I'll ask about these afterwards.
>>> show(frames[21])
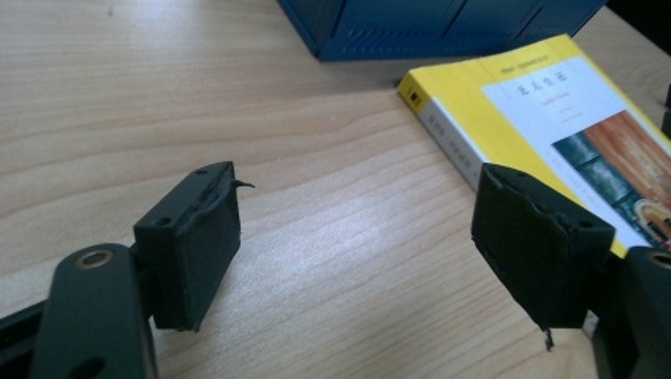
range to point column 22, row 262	9.2 cm
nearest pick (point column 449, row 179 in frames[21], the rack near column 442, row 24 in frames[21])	Point column 449, row 179 in frames[21]
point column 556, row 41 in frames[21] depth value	23.5 cm
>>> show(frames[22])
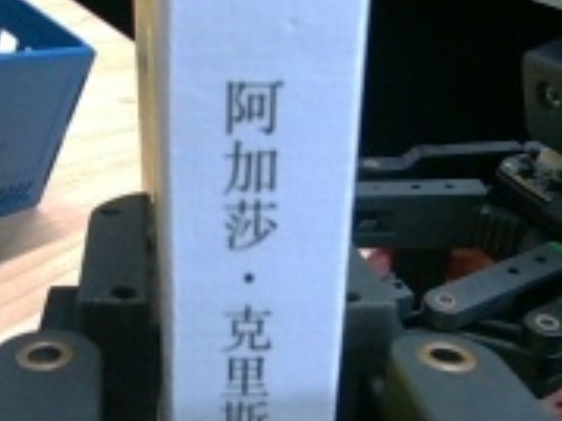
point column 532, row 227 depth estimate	22.0 cm
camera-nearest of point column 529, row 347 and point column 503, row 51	Point column 529, row 347
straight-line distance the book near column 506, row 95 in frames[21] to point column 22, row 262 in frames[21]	22.4 cm
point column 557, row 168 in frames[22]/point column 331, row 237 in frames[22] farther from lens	Point column 557, row 168 in frames[22]
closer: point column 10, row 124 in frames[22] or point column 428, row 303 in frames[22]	Point column 428, row 303 in frames[22]
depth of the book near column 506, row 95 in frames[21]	19.7 cm
